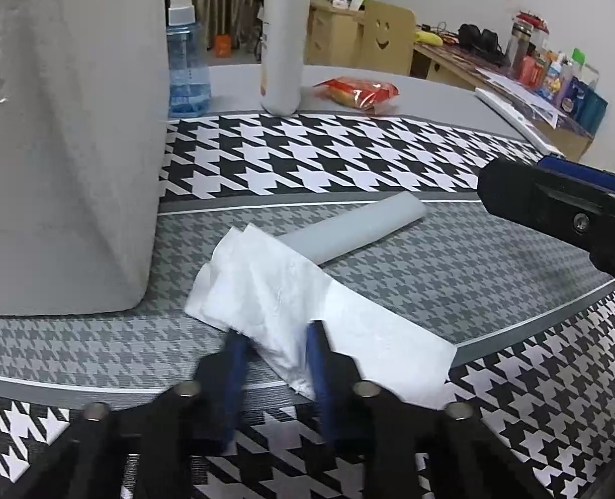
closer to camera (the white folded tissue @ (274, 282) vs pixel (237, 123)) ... The white folded tissue @ (274, 282).
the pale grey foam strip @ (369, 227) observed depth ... 6.7 inches.
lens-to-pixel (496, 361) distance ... 5.3 inches.
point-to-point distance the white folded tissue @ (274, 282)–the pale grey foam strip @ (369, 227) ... 2.8 inches.
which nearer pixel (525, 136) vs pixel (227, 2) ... Pixel (525, 136).
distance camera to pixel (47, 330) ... 4.3 inches.
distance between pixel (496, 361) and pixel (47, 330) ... 9.0 inches.
